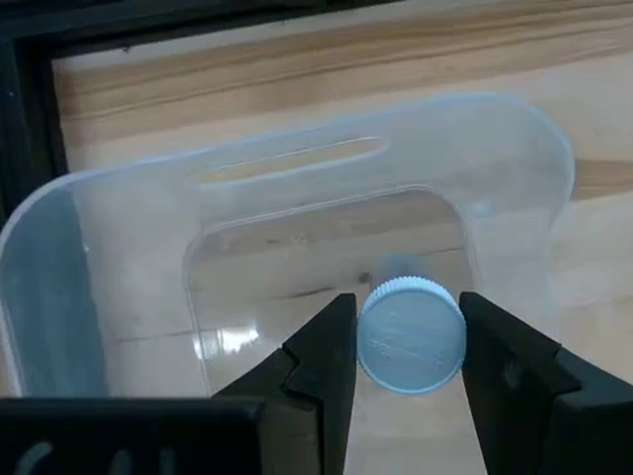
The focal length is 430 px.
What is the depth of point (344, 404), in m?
0.089
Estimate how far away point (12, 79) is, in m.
0.170
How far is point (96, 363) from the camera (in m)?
0.178
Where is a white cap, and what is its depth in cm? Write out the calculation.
Pixel: (412, 323)
Endpoints: (411, 277), (411, 393)
Apparent span = 393 - 277 = 116 px
True span ~ 2.6 cm
Distance from the camera = focal length * true span / apparent span = 430 * 2.6 / 116 = 9.6 cm
